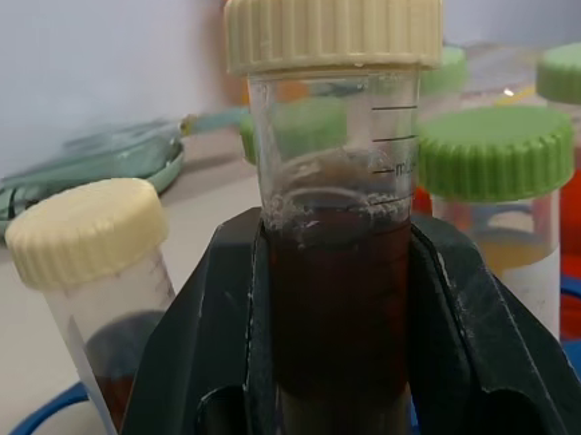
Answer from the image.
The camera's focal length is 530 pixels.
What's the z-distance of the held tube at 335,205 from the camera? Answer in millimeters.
The held tube at 335,205 sits about 76 millimeters away.

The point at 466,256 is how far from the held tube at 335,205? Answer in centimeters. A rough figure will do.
Looks like 2 centimeters.

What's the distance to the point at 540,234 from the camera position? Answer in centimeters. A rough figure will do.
Roughly 12 centimeters from the viewpoint.

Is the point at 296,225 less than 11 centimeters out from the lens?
yes

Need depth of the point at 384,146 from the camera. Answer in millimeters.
Depth: 75 millimeters.

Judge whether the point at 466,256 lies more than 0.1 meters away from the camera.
no

